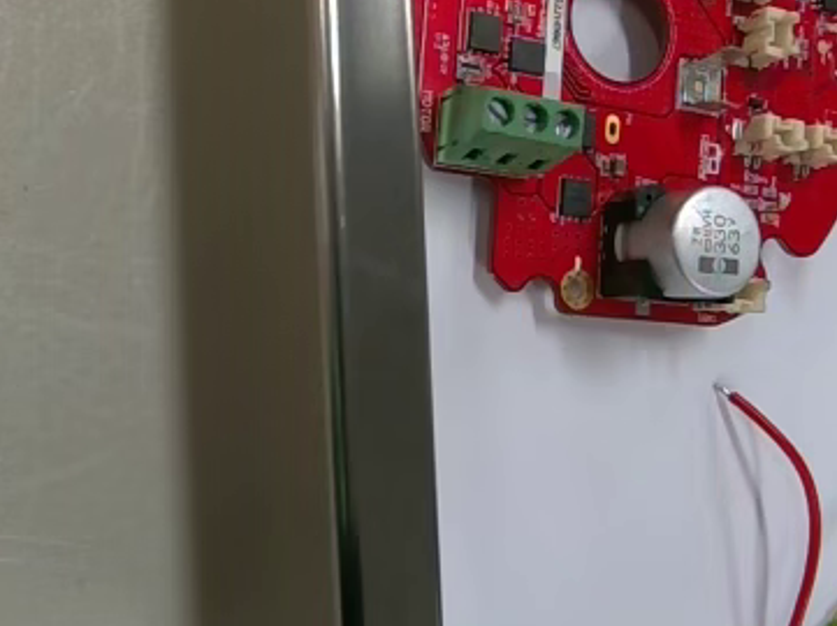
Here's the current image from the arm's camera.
What is the Euclidean distance between the red circuit board located at column 643, row 133 and the green connector located at column 471, row 128, in inches?

1.4 inches

Longest visible extent of the green connector located at column 471, row 128, in inches?

0.7 inches

hey which is further back, the green connector located at column 471, row 128 or the red circuit board located at column 643, row 133

The red circuit board

